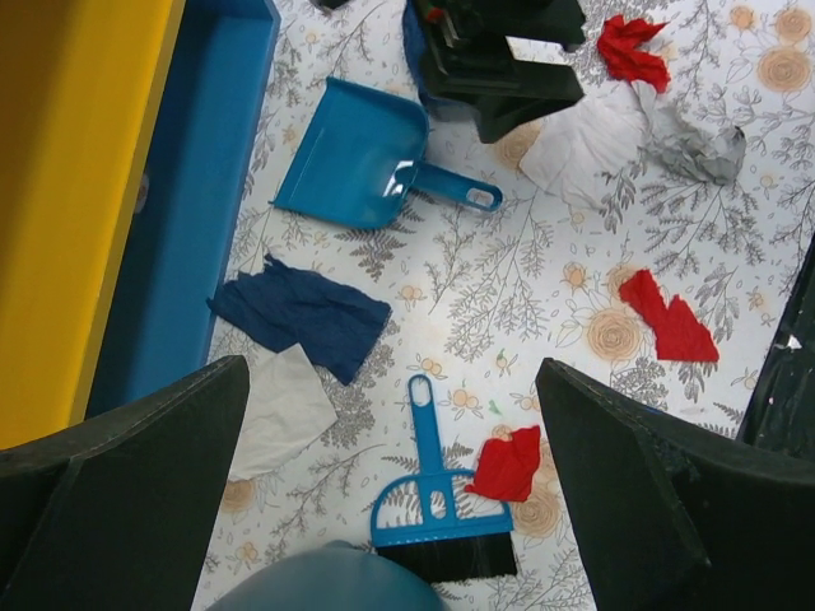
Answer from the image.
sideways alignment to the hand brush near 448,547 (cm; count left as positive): -4.0
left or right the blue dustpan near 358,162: left
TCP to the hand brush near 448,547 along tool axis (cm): 2.0
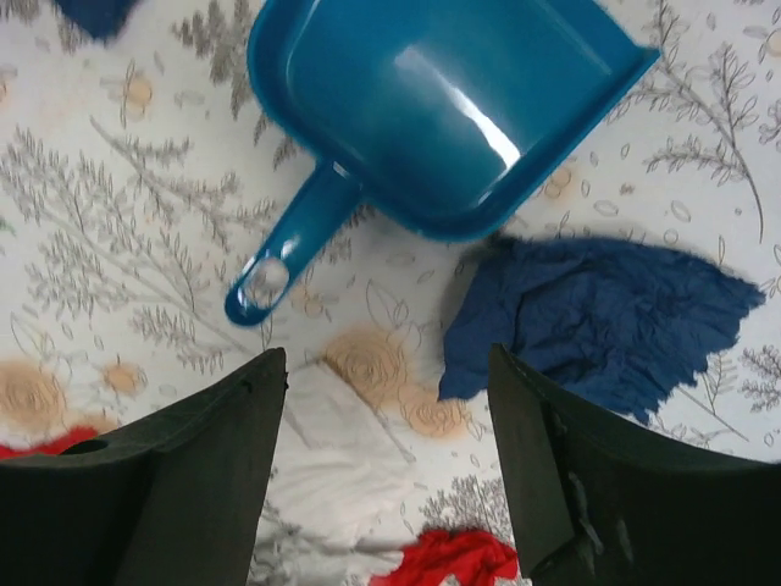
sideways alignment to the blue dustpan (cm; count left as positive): -1.9
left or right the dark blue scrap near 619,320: right
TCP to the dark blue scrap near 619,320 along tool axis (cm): 4.6
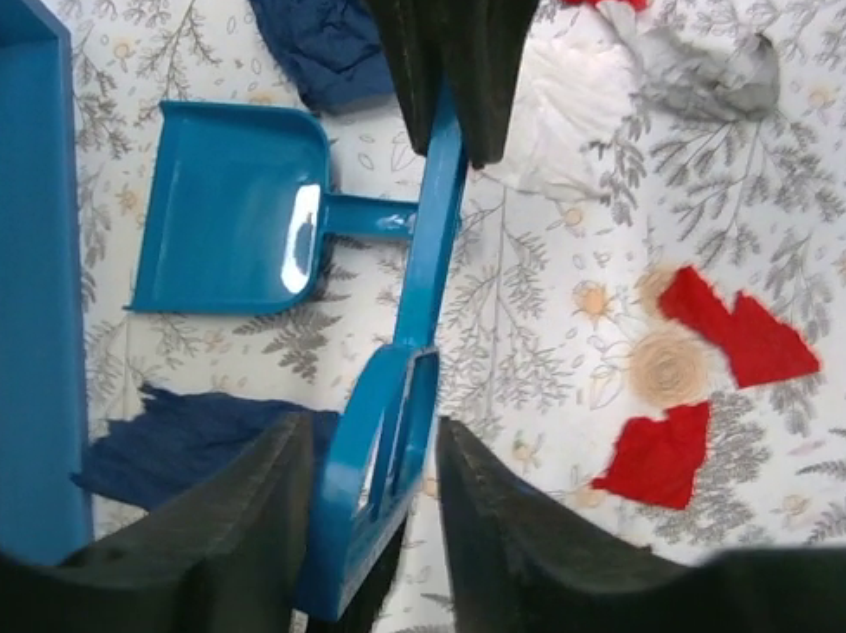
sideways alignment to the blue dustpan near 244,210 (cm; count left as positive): 7.7
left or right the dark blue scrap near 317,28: left
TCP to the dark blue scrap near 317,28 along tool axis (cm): 31.3
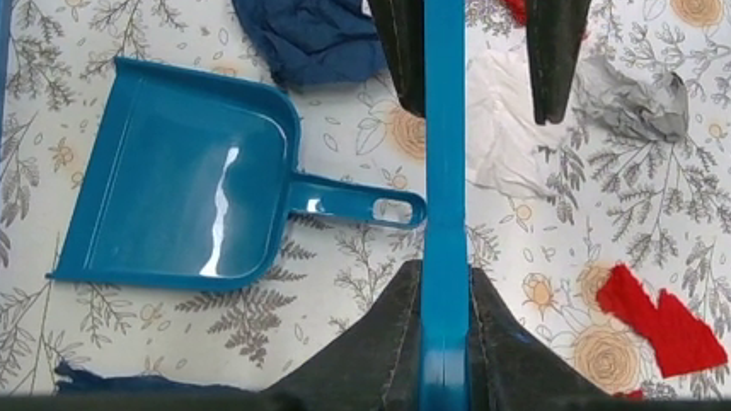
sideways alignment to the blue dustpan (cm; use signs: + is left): 14.0
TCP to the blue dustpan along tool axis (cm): 15.7
